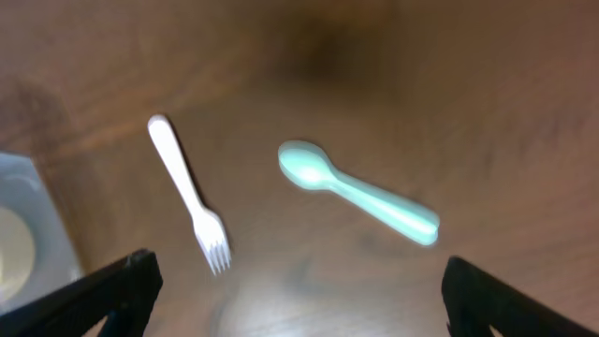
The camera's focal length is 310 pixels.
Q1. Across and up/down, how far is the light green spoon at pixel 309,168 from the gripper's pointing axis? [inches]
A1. 0.4 inches right, 1.9 inches down

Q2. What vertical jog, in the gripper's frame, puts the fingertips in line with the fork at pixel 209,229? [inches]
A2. 4.1 inches down

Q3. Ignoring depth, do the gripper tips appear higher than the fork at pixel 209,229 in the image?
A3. no

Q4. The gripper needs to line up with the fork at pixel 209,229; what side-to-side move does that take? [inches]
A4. 3.3 inches left

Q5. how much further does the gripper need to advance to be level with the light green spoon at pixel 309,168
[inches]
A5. 7.4 inches

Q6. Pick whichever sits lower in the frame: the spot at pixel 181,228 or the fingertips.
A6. the fingertips

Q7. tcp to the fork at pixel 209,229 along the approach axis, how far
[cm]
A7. 16.6 centimetres

